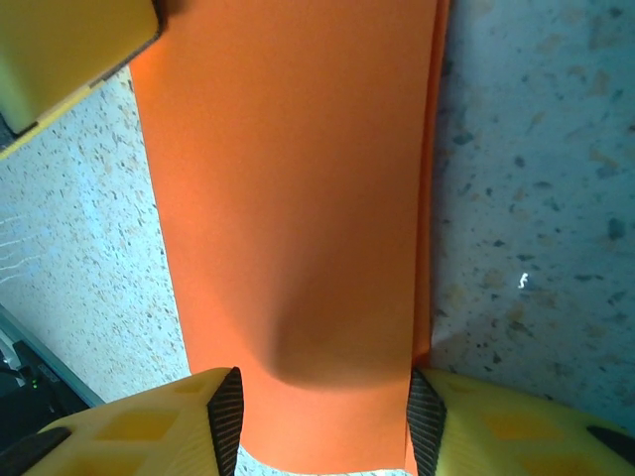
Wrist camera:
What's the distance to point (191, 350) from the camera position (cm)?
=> 15.9 cm
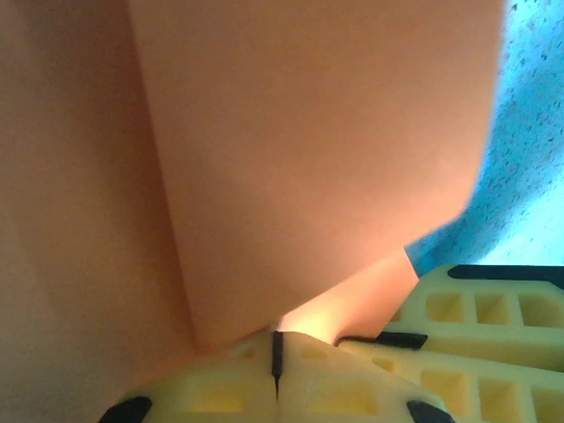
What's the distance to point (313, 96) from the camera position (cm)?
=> 6.5 cm
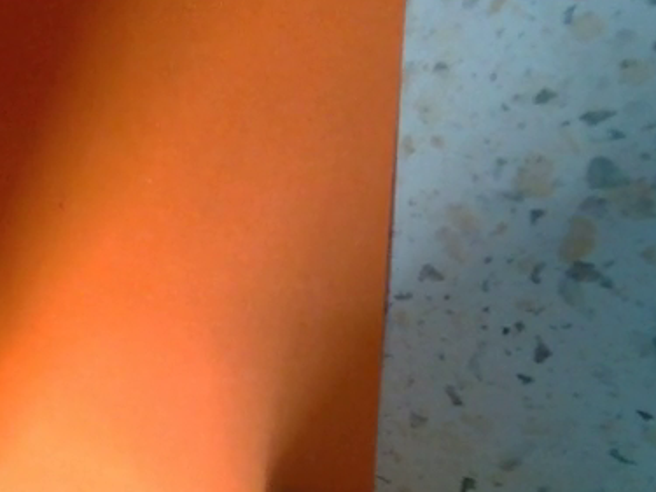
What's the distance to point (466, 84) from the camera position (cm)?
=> 6.7 cm
